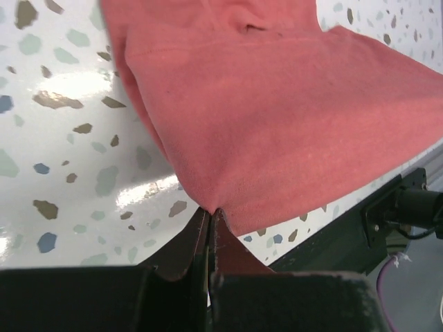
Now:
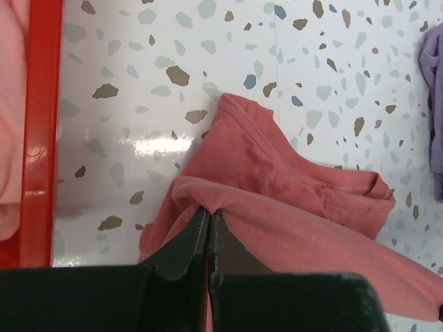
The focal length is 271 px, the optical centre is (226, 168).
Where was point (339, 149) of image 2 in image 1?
out of view
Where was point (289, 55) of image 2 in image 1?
out of view
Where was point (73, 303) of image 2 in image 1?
on the gripper
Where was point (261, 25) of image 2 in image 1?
out of view
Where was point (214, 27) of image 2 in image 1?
out of view
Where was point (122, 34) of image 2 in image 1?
out of view
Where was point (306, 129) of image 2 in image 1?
out of view
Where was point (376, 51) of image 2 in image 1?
out of view
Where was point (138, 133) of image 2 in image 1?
out of view
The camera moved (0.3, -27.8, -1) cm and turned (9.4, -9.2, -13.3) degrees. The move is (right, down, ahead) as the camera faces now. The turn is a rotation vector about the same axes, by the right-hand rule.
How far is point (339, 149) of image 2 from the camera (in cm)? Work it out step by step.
Same point in image 1: out of view, so can't triangulate
Estimated depth ≈ 30.8 cm
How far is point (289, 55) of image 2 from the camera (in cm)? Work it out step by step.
Same point in image 1: out of view, so can't triangulate
Estimated depth ≈ 27.8 cm
